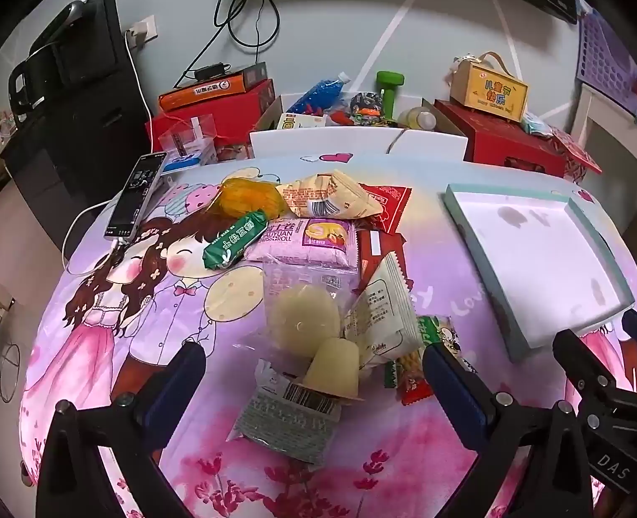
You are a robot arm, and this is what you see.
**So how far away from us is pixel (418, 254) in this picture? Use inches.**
Roughly 10.2 inches from the viewpoint.

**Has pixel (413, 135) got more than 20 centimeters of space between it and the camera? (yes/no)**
yes

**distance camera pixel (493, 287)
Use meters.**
Estimated at 0.205 meters.

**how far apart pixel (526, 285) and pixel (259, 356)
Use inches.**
Around 11.4 inches.

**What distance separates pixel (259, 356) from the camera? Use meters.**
Depth: 0.195 meters.

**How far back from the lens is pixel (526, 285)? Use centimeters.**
22.0 centimeters.

